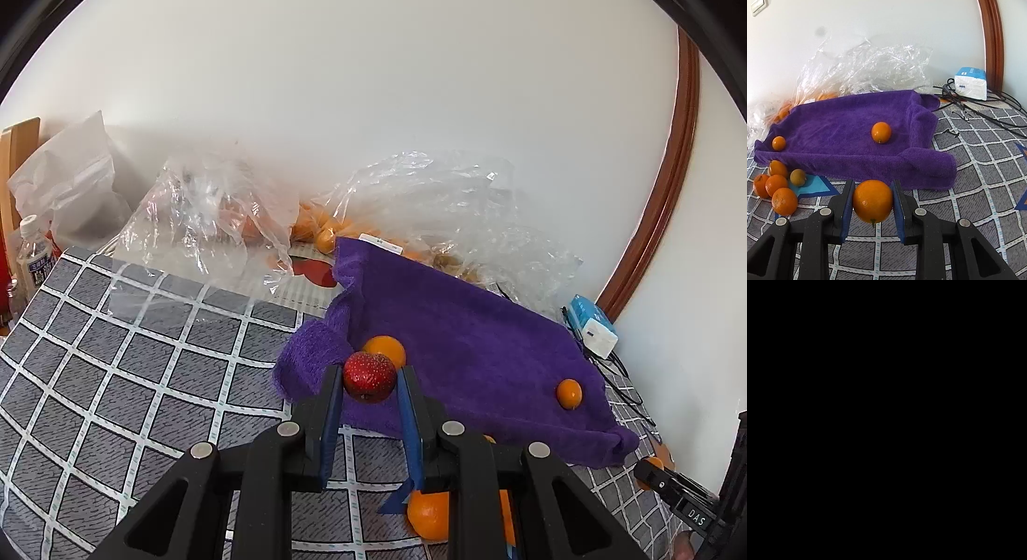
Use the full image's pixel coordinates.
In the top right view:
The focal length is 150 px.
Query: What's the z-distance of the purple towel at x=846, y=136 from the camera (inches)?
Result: The camera is 10.6 inches from the purple towel at x=846, y=136.
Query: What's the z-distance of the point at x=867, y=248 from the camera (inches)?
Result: The camera is 4.7 inches from the point at x=867, y=248.
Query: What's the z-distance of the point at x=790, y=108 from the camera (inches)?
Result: The camera is 17.2 inches from the point at x=790, y=108.
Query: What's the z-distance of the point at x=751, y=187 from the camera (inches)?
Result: The camera is 7.6 inches from the point at x=751, y=187.
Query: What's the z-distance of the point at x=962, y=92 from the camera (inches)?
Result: The camera is 13.3 inches from the point at x=962, y=92.
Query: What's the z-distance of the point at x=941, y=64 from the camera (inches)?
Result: The camera is 16.9 inches from the point at x=941, y=64.
